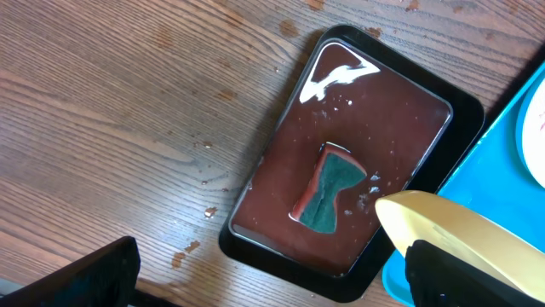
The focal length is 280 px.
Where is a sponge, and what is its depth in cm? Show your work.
Pixel: (339, 173)
Edge pixels: (310, 228), (348, 152)
Size in pixels = sqrt((348 - 310)^2 + (228 - 152)^2) = 85 px
Actual size ≈ 9.7 cm
Distance from the camera = focal length * actual size / size in pixels = 280 * 9.7 / 85 = 32.0 cm
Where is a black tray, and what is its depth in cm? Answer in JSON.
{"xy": [343, 289], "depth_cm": 35.0}
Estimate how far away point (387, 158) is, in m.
0.322
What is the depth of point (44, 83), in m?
0.296
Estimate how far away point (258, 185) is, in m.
0.327
